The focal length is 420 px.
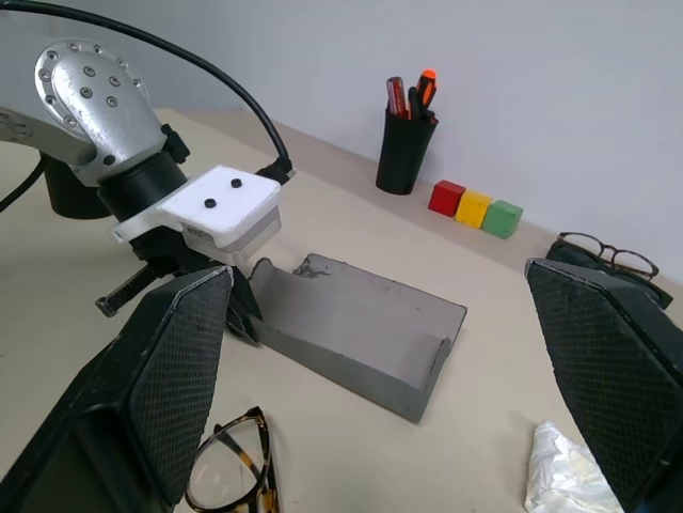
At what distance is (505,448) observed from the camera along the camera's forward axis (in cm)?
26.5

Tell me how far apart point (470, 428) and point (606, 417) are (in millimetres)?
223

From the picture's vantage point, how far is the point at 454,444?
26.1cm

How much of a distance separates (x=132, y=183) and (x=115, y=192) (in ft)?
0.039

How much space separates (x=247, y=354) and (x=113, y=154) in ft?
0.501

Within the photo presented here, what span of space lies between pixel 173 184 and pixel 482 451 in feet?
0.830

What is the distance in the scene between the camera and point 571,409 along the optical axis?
0.084 metres

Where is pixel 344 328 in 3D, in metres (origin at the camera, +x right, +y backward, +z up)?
(0.008, -0.332, -0.058)

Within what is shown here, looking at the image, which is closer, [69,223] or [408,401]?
[408,401]

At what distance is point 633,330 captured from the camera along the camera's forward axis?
0.067 meters

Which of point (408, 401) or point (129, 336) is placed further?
point (408, 401)

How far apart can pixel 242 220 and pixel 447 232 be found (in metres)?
0.402

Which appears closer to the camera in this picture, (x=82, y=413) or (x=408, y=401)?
(x=82, y=413)

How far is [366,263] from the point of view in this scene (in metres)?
0.443

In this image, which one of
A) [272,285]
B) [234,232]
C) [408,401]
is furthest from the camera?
[272,285]

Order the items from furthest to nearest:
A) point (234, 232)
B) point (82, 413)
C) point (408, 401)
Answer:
point (408, 401) > point (234, 232) > point (82, 413)

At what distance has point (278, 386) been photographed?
27.6cm

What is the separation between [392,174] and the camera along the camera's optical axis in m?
0.644

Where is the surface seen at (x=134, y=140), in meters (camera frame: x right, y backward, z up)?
(-0.113, -0.238, 0.065)

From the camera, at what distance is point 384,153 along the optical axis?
2.109 ft

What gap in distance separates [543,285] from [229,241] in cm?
15.8

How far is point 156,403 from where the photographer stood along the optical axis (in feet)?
0.212

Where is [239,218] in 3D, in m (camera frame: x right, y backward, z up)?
(-0.047, -0.211, 0.018)
